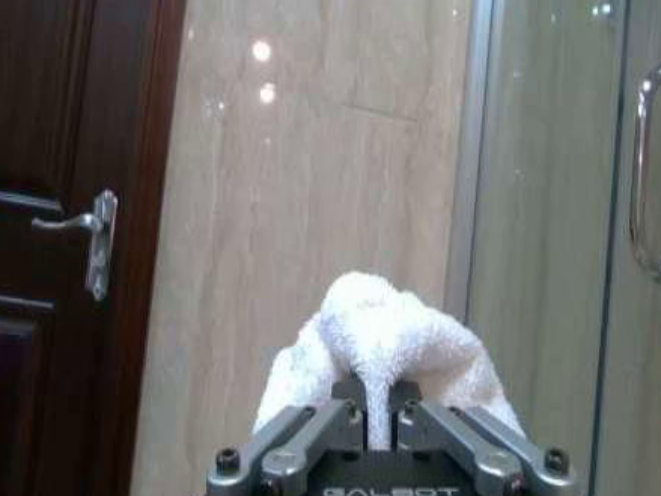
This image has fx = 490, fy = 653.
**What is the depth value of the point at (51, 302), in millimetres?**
910 mm.

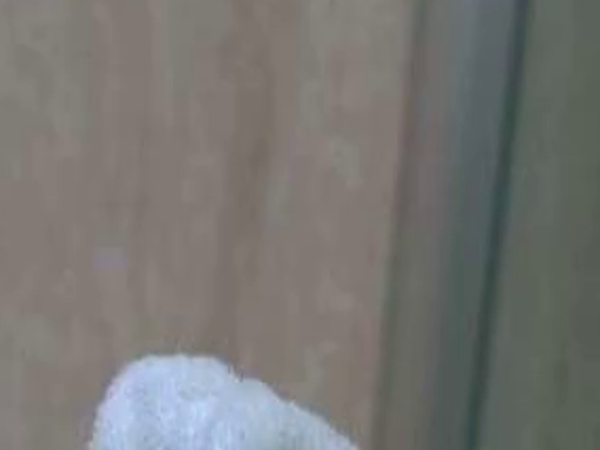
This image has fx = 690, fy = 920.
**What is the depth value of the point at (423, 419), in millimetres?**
374 mm.

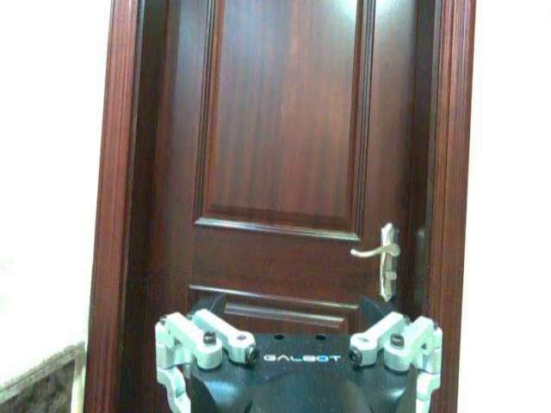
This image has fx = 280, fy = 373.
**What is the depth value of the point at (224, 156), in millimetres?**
757 mm.

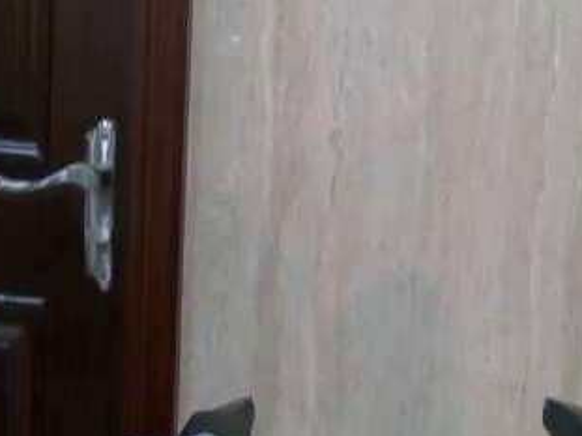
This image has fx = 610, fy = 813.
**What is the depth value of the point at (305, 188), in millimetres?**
645 mm.

